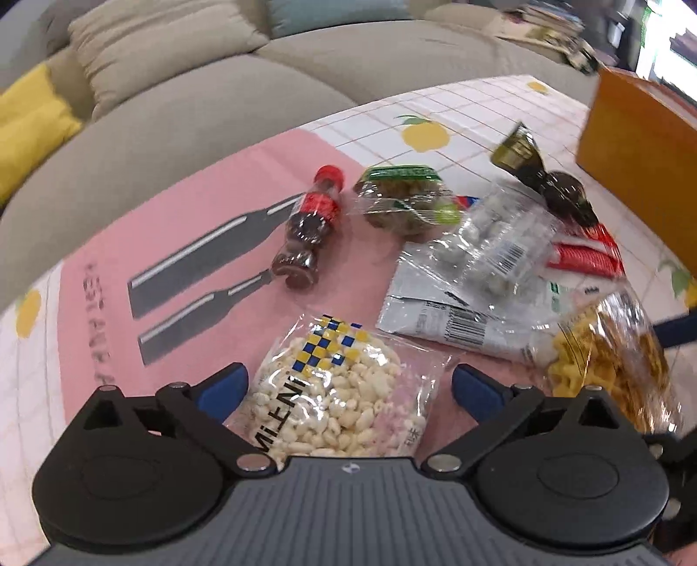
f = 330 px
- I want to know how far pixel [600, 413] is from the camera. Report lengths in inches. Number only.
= 2.7
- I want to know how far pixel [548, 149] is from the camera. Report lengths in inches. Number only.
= 10.8
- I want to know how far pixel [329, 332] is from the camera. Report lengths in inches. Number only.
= 5.7
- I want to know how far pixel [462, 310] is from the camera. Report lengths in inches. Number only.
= 6.2
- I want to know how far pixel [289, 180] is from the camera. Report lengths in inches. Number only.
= 10.0
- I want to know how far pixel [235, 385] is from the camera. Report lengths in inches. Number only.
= 4.6
